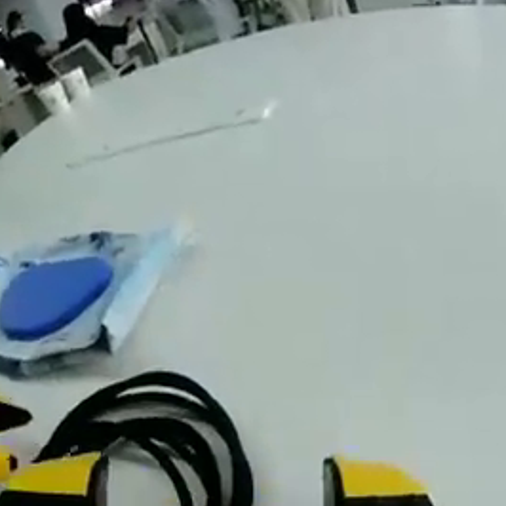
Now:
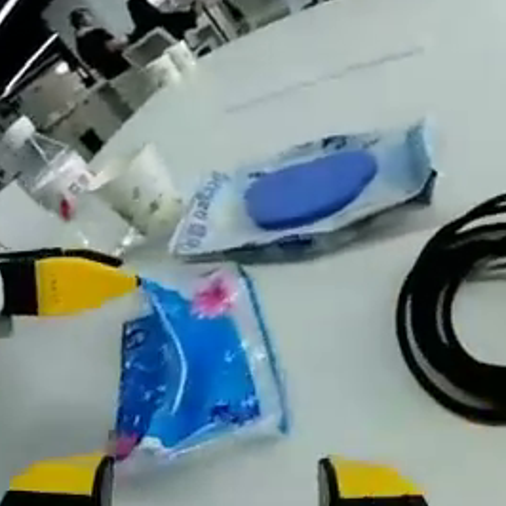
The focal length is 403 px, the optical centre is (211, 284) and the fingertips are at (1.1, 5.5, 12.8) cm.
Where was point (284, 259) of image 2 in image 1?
[5, 373]
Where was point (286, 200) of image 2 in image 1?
[24, 308]
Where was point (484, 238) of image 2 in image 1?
[115, 421]
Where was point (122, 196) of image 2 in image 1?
out of view
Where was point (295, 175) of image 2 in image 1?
[45, 277]
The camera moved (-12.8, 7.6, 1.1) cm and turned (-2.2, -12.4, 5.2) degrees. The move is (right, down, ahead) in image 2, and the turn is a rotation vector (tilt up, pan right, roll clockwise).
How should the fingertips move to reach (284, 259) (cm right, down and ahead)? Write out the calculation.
Same point in image 1: (5, 373)
Lens distortion: too large to triangulate
Depth by eye ≈ 26.3 cm
Right of the camera = (x - centre x) · depth / focal length = (284 - 211) · 26.3 / 403 = 4.8 cm
Down from the camera = (y - centre y) · depth / focal length = (259 - 284) · 26.3 / 403 = -1.6 cm
Offset = (right, down, depth) - fingertips = (4.8, -1.6, 26.3) - (1.1, 5.5, 12.8) = (3.7, -7.1, 13.5) cm
Between the fingers? no
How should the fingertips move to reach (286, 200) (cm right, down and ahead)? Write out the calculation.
Same point in image 1: (24, 308)
Lens distortion: too large to triangulate
Depth by eye ≈ 28.6 cm
Right of the camera ≈ 5.4 cm
Down from the camera ≈ -6.1 cm
Offset = (right, down, depth) - fingertips = (5.4, -6.1, 28.6) - (1.1, 5.5, 12.8) = (4.3, -11.6, 15.8) cm
Between the fingers? no
